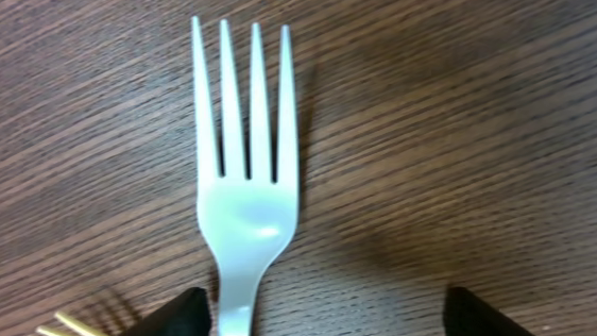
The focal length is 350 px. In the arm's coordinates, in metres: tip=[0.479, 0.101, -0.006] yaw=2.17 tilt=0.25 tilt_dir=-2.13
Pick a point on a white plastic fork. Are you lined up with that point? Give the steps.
White plastic fork: at (248, 206)
Going straight down, the gripper lands at: (329, 293)
Error right in the image ≈ -0.022 m
Error up in the image ≈ 0.027 m
Image right, in the arm's axes = (cos(yaw), sin(yaw)) = (cos(2.17), sin(2.17)) = (-0.564, 0.826)
Image up, in the arm's axes = (-sin(yaw), cos(yaw)) = (-0.826, -0.564)
Move = error right · image right + error up · image up = -0.022 · (-0.564, 0.826) + 0.027 · (-0.826, -0.564) = (-0.010, -0.033) m
Target = tip + move = (0.479, 0.101) + (-0.010, -0.033) = (0.469, 0.068) m
Distance to move = √((-0.010)² + (-0.033)²) = 0.034 m
Lined up (within 0.02 m)? 0.034 ≥ 0.02, so no
